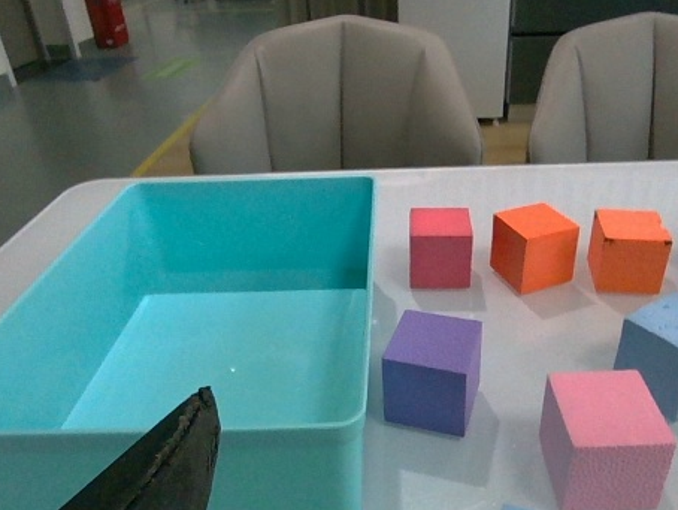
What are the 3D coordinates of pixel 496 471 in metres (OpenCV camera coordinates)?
(0.104, 0.144, 0.386)

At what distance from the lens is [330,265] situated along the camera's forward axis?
1.994ft

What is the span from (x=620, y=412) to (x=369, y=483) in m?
0.16

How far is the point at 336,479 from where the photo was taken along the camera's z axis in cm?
32.0

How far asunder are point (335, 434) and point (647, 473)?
18.5cm

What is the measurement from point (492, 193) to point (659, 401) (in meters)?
0.40

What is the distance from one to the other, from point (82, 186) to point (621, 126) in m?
0.86

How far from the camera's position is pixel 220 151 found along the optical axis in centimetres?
99.0

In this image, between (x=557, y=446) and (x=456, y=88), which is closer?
(x=557, y=446)

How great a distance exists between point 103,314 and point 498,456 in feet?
1.13

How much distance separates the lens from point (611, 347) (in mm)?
482

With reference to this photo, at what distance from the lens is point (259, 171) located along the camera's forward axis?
1.03 m

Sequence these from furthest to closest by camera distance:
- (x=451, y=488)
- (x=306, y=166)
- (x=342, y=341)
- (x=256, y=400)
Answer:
(x=306, y=166) → (x=342, y=341) → (x=256, y=400) → (x=451, y=488)

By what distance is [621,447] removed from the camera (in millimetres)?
317

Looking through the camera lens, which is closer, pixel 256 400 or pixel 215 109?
pixel 256 400

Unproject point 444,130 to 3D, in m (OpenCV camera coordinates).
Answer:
(0.168, -0.197, 0.938)

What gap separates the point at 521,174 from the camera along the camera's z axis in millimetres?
810

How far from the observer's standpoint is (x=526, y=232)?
532mm

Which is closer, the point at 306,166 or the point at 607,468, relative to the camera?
the point at 607,468

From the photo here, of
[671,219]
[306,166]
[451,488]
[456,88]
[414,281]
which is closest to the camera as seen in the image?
[451,488]

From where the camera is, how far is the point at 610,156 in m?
0.99

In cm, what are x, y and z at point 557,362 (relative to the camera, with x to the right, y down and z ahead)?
(17.9, 8.8, 47.3)

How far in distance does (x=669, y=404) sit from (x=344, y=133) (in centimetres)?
75.7
